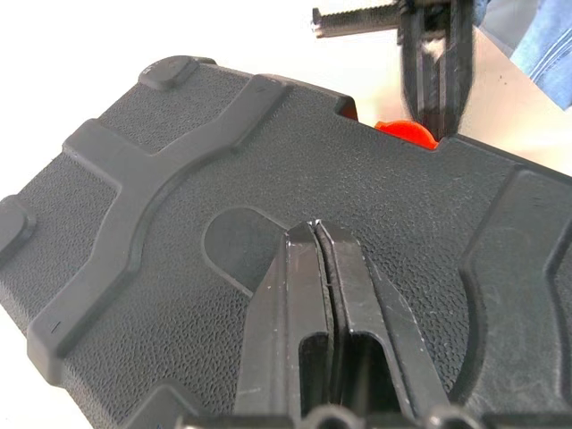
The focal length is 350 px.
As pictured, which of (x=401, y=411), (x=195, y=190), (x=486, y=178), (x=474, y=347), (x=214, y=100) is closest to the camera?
(x=401, y=411)

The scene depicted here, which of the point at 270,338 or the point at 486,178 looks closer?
the point at 270,338

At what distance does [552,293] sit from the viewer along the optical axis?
0.342ft

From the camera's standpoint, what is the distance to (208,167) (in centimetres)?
15.8

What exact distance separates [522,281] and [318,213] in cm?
6.9

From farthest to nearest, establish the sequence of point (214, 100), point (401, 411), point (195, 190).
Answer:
point (214, 100) > point (195, 190) > point (401, 411)

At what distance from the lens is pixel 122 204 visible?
0.513 feet

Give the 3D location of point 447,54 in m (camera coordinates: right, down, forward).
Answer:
(0.068, -0.068, 0.147)

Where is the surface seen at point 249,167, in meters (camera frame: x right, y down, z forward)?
(-0.016, -0.021, 0.153)

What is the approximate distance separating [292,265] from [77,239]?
12.7 centimetres

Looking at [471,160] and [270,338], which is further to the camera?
[471,160]

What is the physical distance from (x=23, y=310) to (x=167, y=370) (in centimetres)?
7.4

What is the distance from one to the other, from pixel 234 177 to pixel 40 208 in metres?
0.101

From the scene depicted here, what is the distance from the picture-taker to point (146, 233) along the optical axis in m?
0.149

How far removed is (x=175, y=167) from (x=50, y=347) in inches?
3.37

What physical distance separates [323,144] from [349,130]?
0.043 feet

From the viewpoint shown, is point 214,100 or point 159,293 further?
point 214,100

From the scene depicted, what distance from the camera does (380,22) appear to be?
0.527ft

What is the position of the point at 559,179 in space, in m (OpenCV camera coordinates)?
(0.094, -0.013, 0.121)

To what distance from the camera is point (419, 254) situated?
0.387 ft

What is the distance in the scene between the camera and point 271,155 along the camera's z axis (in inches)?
6.05

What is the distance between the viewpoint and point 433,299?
110mm

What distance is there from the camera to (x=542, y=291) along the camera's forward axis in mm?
105
